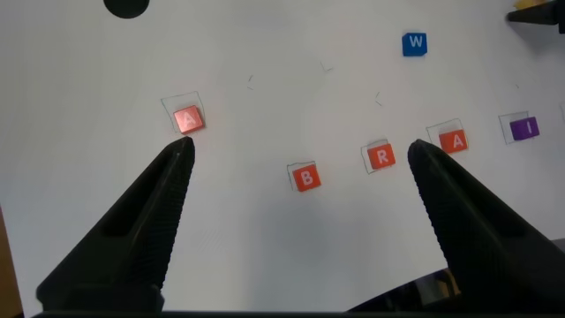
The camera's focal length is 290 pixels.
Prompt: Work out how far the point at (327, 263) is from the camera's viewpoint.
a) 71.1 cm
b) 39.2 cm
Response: b

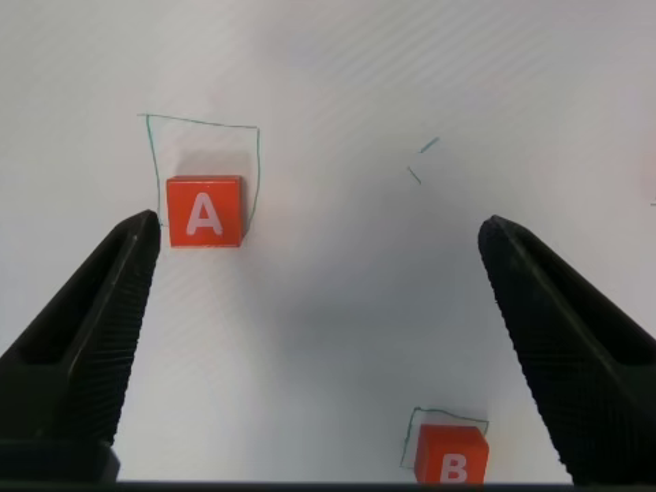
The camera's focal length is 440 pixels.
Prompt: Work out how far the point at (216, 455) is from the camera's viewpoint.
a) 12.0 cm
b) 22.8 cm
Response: b

